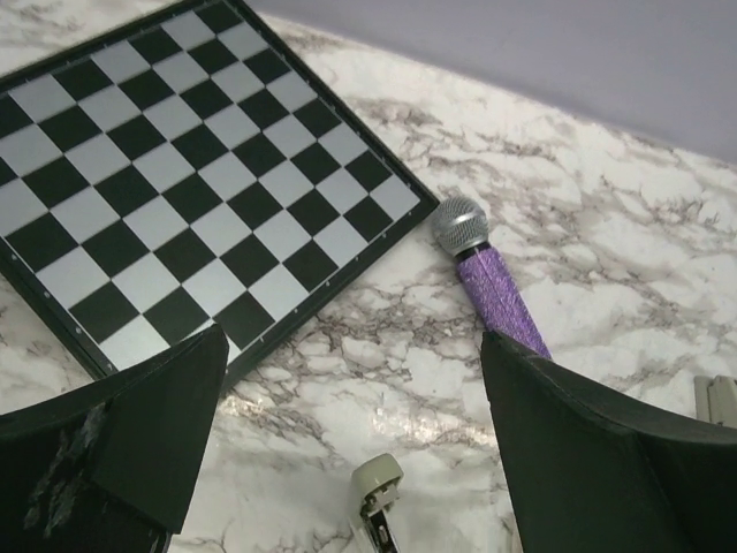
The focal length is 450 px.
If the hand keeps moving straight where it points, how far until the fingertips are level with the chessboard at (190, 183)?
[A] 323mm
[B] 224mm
B
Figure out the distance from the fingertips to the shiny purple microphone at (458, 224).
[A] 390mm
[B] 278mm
B
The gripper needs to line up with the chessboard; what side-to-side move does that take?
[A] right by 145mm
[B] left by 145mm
B
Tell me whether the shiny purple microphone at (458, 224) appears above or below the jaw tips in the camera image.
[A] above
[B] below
A
